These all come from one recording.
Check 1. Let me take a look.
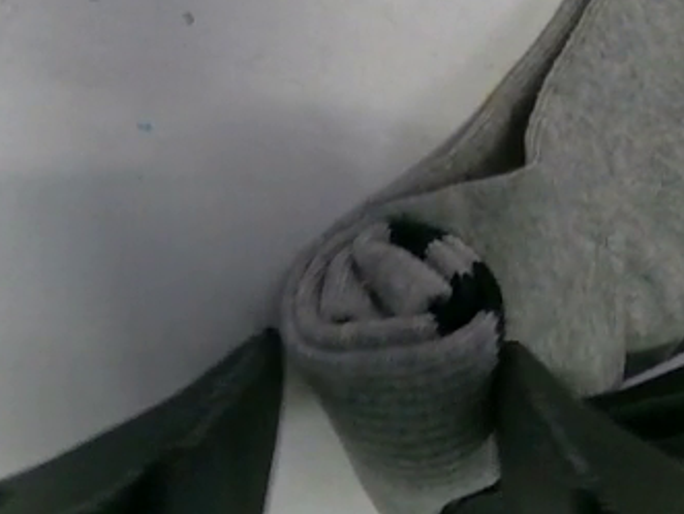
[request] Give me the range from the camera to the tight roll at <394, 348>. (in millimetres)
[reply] The depth is 130 millimeters.
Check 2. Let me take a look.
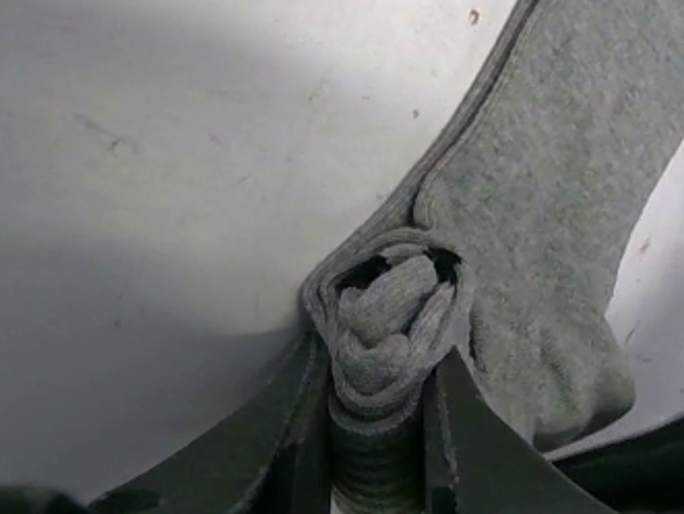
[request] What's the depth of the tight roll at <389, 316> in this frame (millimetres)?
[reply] About 142 millimeters from the camera.
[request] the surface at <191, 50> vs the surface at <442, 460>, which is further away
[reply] The surface at <191, 50> is the farther one.
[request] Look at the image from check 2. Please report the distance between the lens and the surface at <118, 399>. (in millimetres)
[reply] Depth: 130 millimeters.
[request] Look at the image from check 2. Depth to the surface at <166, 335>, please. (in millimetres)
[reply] Estimated at 132 millimeters.
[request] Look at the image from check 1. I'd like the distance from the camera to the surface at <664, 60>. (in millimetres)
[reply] 167 millimeters from the camera.
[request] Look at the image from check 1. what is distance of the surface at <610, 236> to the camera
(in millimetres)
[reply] It's about 173 millimeters away.
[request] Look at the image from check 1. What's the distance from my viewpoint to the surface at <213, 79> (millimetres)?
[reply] Roughly 126 millimeters.
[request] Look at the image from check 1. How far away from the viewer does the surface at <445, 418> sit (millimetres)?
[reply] 137 millimeters or so.
